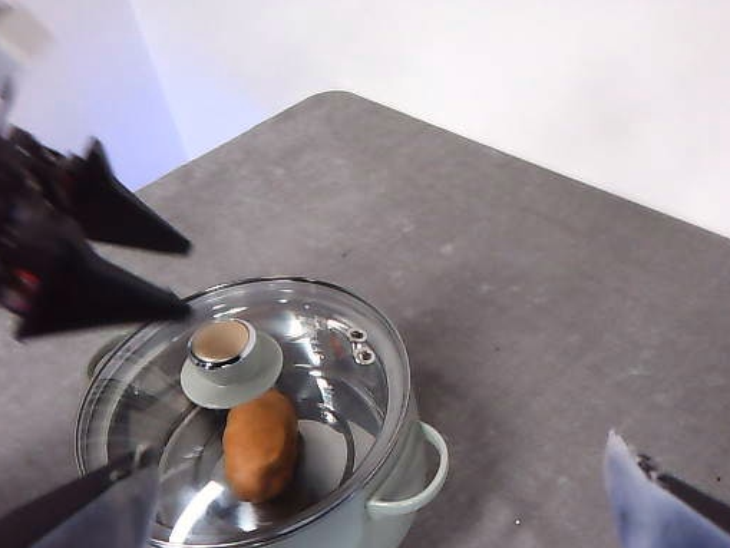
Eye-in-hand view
the lid near x=344, y=376 forward offset from fingertips along the tool axis	380 mm.
fingertip-to-orange-brown potato distance	364 mm.
the lid near x=344, y=376 horizontal side vs hand	Left.
